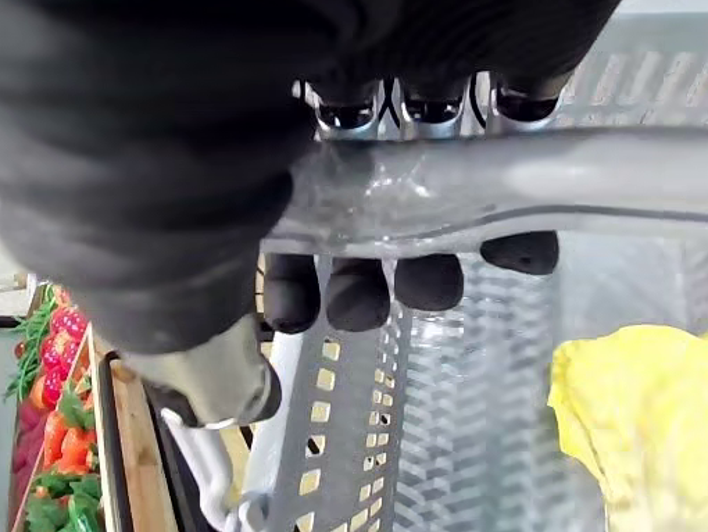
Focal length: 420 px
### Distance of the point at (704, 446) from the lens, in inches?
Somewhere near 7.6 inches.

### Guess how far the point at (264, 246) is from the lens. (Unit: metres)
About 0.100 metres from the camera.

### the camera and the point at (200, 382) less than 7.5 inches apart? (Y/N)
Y

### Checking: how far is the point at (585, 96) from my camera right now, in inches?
Roughly 9.7 inches.

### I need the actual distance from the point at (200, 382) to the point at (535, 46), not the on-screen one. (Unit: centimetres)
Roughly 8.7 centimetres in a straight line.

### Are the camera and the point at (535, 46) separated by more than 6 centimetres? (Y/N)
Y

